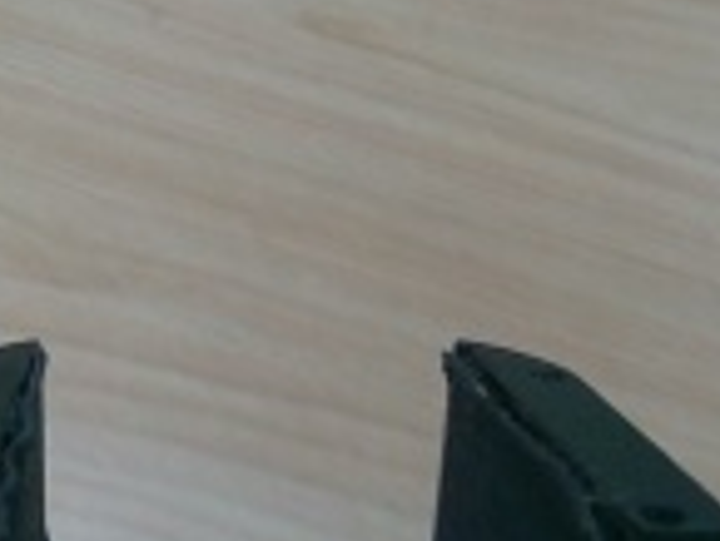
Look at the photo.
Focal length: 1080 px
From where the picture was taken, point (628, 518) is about 7.4 cm away.
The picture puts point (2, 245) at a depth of 21.9 cm.
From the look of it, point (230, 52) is 25.9 cm from the camera.
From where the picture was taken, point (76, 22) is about 26.2 cm away.
